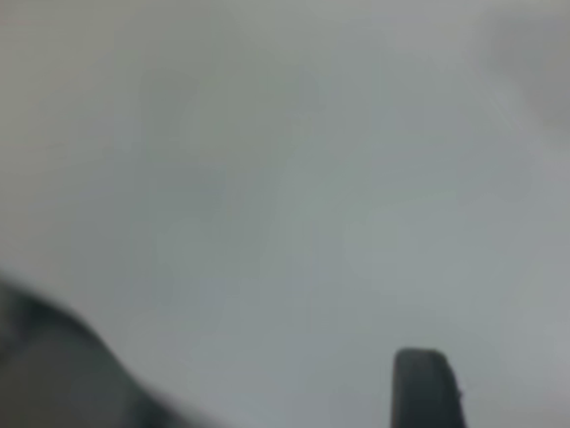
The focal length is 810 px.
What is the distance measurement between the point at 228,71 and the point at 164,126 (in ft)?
0.12

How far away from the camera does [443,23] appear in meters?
0.26

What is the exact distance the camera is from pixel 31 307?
0.37m

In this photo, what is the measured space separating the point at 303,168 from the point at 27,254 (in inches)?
5.42

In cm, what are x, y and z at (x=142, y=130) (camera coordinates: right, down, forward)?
(-5.4, -3.2, 31.1)

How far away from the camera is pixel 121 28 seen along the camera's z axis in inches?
11.64

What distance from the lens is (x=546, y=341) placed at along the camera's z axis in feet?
0.98

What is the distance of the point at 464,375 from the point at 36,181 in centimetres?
18.9

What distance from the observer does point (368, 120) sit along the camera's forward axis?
28.0cm

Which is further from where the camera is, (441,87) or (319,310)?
(319,310)

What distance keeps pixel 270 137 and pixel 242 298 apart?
7.3cm

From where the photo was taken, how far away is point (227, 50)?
0.938 ft

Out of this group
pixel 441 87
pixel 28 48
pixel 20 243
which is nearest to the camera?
pixel 441 87

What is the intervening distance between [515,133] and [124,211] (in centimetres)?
15.6

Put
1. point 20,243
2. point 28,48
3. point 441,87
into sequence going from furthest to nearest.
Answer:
point 20,243, point 28,48, point 441,87

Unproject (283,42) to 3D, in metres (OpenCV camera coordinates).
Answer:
(0.000, -0.059, 0.278)

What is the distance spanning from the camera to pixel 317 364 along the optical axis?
1.098ft

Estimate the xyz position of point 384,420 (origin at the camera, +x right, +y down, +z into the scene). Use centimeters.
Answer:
(4.1, 8.5, 33.7)

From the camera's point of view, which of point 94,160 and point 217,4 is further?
point 94,160

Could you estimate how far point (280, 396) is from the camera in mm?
349

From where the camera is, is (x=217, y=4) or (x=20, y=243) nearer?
(x=217, y=4)

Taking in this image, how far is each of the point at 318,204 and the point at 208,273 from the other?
5.9 centimetres

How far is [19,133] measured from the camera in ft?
1.08
